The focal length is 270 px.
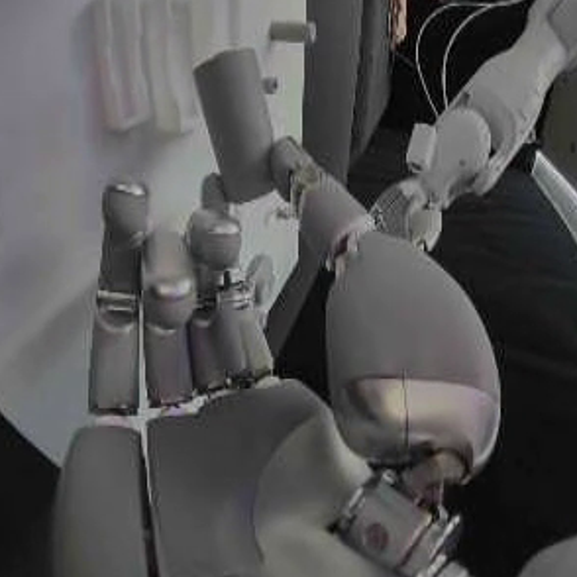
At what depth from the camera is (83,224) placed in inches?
4.33

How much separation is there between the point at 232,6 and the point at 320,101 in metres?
0.273

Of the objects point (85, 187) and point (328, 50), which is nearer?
point (85, 187)

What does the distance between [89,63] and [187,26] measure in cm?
6.9

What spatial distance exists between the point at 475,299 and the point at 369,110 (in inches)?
34.73

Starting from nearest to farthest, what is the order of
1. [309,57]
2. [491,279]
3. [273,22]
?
[273,22], [309,57], [491,279]

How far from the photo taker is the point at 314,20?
0.925 feet

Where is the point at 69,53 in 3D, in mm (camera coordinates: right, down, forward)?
(-99, -79, 71)

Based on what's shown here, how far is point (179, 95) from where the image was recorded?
0.134 meters

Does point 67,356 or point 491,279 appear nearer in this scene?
point 67,356

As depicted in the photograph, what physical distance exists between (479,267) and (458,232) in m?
0.274

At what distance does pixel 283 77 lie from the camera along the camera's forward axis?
0.243 metres

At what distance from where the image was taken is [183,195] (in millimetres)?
172

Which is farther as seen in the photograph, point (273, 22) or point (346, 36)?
point (346, 36)

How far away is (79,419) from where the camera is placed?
0.133 metres

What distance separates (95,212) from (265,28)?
0.632ft

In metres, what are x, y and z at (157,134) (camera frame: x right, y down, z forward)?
(-0.080, -0.073, 0.135)

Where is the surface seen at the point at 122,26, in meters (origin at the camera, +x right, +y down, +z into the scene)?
(-0.083, -0.100, 0.085)

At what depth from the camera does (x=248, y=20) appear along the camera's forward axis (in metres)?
0.164

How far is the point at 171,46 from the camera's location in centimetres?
11.6

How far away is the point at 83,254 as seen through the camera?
0.376ft

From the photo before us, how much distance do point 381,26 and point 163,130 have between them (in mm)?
1190

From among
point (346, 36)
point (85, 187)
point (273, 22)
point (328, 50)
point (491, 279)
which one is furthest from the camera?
point (491, 279)
